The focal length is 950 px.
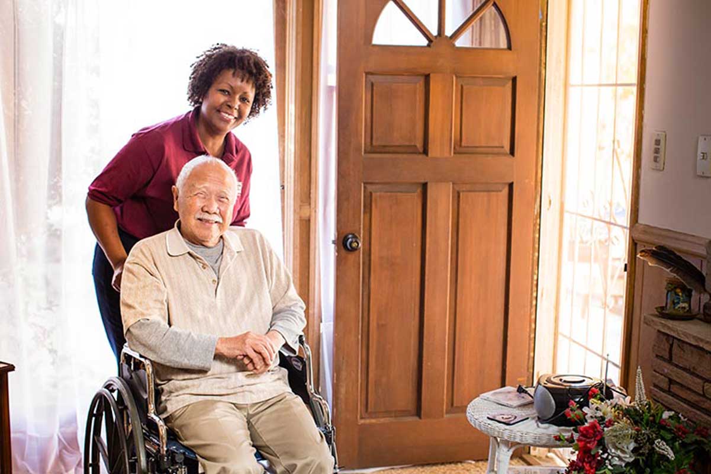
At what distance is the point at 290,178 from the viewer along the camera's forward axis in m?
3.75

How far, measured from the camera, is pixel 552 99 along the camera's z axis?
12.0 feet

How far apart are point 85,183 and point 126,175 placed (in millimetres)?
634

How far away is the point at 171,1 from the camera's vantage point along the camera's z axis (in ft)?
11.5

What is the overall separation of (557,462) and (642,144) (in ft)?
4.46

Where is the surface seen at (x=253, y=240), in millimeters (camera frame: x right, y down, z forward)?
(-305, 10, 2822)

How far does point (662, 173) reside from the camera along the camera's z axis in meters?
2.94

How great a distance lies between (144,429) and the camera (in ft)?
8.30

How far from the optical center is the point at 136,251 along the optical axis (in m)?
2.65

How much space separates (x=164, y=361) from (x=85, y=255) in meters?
1.11

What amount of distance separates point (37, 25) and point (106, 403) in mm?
1406

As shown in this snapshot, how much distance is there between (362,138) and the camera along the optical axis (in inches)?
135

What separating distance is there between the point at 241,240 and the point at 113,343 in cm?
61

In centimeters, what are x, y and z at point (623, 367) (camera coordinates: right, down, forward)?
(89, 43, 316)

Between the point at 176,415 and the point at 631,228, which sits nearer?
the point at 176,415

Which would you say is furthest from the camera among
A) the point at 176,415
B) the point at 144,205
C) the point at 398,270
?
the point at 398,270

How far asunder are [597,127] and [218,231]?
1588mm

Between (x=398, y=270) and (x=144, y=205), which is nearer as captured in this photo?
(x=144, y=205)

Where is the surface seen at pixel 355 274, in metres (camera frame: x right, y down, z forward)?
(0.00, 0.14, 3.48)

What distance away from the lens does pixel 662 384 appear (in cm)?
258

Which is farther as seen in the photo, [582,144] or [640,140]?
[582,144]

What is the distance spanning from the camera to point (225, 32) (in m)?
3.60

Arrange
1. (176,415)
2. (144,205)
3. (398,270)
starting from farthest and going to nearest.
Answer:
(398,270) > (144,205) > (176,415)
